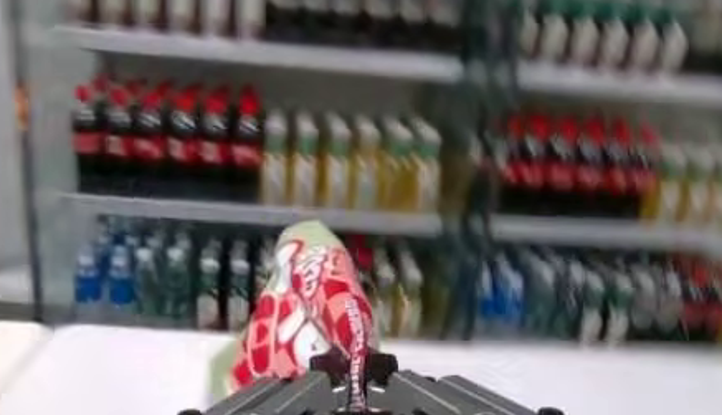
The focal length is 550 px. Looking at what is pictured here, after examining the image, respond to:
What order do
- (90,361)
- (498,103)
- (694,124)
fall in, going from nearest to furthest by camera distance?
1. (90,361)
2. (498,103)
3. (694,124)

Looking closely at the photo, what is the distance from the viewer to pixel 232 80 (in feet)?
4.97

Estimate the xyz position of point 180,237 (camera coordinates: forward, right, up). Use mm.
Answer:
(1416, -480, -79)

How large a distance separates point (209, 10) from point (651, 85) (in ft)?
3.51

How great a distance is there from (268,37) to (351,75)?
1.165ft

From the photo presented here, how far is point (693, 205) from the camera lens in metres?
1.49

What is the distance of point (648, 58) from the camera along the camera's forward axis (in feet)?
4.63

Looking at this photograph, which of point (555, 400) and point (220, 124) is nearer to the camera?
point (555, 400)

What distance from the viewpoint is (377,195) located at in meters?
1.36

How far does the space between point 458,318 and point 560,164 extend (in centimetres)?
46.7

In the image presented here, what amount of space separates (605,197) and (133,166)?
1193 mm

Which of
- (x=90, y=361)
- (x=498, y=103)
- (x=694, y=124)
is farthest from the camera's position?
(x=694, y=124)

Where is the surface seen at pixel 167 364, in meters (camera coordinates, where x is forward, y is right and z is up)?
(0.539, -0.199, -0.161)

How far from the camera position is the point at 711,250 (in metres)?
1.82

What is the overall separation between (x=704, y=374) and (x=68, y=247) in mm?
1337

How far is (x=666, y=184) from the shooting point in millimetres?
1463

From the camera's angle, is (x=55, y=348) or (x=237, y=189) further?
(x=237, y=189)

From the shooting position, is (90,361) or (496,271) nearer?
(90,361)

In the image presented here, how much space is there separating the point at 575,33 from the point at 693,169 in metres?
0.47

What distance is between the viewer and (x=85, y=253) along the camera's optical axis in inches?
50.77

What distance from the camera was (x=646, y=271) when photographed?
1.60 metres

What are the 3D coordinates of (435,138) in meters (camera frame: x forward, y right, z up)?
(1.363, 0.179, 0.168)

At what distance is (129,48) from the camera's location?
1.18 m
